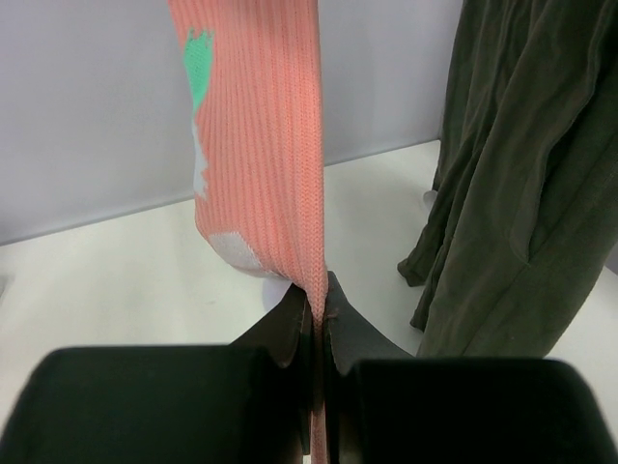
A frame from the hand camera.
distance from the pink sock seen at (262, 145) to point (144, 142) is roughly 22.5 inches
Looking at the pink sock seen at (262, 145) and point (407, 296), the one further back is point (407, 296).
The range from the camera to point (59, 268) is 21.8 inches.
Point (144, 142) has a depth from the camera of 24.0 inches.
